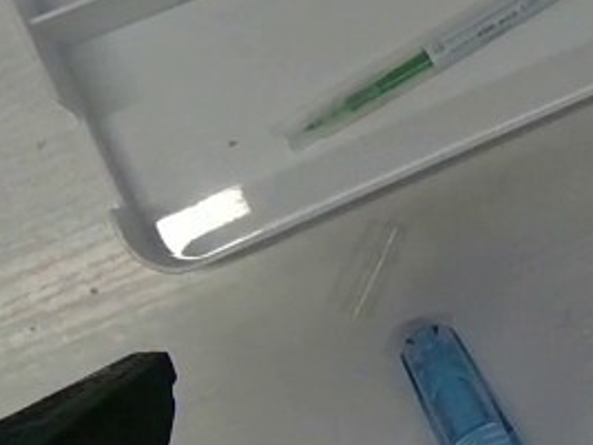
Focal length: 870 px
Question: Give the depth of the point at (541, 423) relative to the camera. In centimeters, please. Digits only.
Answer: 28.7

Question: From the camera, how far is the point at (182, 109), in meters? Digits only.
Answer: 0.288

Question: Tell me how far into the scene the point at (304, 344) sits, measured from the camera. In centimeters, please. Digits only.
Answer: 28.8

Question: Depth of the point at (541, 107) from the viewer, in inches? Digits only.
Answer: 11.2

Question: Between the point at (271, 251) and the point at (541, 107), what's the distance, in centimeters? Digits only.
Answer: 10.2

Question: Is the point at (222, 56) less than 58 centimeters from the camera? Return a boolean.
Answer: True

